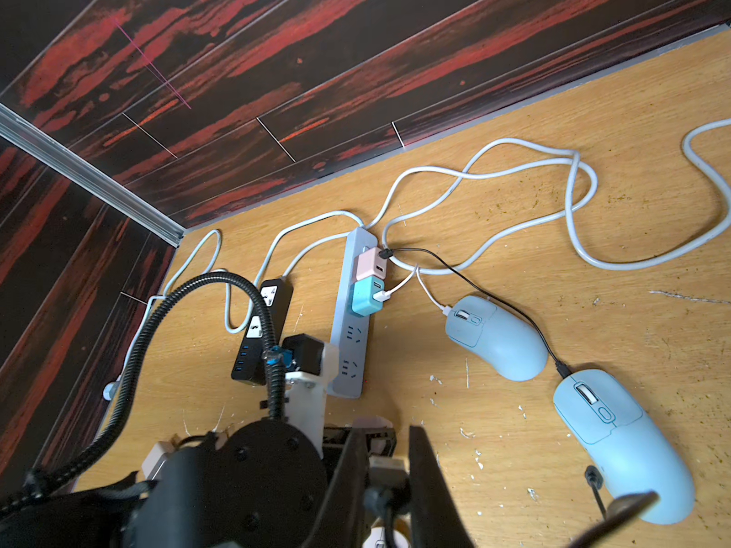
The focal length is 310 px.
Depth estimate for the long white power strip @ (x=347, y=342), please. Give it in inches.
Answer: 16
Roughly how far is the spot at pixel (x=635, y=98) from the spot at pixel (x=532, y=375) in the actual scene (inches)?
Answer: 15
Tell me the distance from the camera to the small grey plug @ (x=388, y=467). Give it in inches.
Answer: 3
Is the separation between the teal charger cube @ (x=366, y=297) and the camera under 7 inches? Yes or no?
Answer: No.
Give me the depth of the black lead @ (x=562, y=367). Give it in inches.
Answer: 12
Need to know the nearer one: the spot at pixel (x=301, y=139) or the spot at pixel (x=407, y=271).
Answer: spot at pixel (x=407, y=271)
